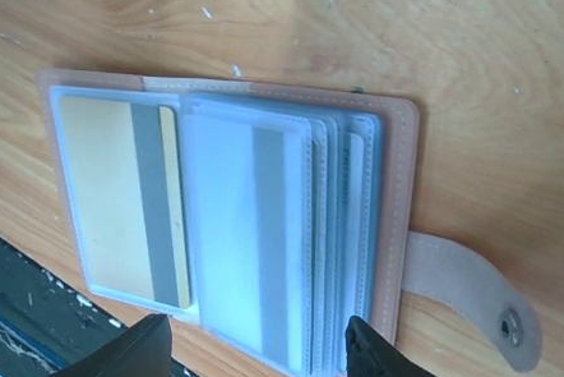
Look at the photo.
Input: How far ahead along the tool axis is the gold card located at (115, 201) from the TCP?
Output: 81 millimetres
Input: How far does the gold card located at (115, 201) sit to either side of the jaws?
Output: 60 millimetres left
